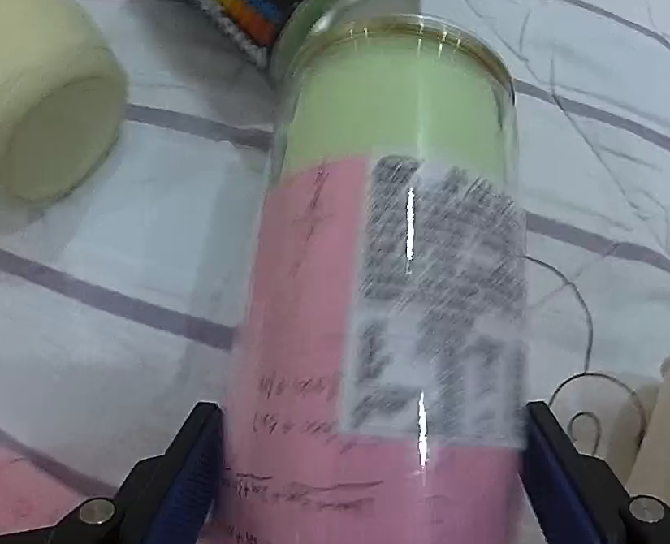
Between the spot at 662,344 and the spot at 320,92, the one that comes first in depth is the spot at 320,92.
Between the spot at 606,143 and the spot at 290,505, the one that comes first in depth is the spot at 290,505.
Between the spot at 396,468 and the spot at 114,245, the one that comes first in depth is the spot at 396,468.
